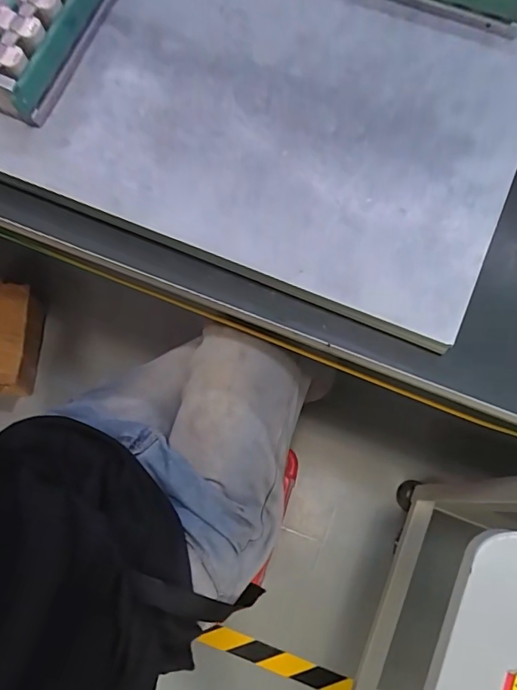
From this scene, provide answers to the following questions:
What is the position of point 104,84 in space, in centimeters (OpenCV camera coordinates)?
(-15.4, -25.8, 52.6)

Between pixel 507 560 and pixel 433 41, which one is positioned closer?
pixel 507 560

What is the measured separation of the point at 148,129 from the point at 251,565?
1.633ft

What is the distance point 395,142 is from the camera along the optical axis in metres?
0.477

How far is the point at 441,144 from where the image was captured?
47.6 centimetres

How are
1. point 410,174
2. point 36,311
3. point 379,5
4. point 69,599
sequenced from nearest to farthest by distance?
point 69,599, point 410,174, point 379,5, point 36,311

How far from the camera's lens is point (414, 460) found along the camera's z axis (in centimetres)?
110.5

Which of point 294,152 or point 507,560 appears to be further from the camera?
point 294,152

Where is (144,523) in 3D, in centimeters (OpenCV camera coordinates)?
(-11.5, 18.3, 45.3)

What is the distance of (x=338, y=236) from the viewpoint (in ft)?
1.487

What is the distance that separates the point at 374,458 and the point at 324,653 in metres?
0.470

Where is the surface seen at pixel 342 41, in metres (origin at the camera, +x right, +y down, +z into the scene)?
(0.088, -0.303, 0.515)

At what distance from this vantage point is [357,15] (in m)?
0.520

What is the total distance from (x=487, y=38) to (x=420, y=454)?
33.46 inches

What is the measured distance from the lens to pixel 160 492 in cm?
49.6

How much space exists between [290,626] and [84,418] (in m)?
0.765

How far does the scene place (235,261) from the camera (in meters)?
0.448

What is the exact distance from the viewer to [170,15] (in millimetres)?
543

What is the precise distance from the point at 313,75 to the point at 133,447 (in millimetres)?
441

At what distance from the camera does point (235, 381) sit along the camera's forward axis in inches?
20.59

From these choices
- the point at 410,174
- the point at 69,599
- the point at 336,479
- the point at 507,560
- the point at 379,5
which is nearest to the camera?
the point at 69,599

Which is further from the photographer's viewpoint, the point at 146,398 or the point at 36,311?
the point at 36,311

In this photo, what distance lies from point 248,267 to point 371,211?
0.130 meters
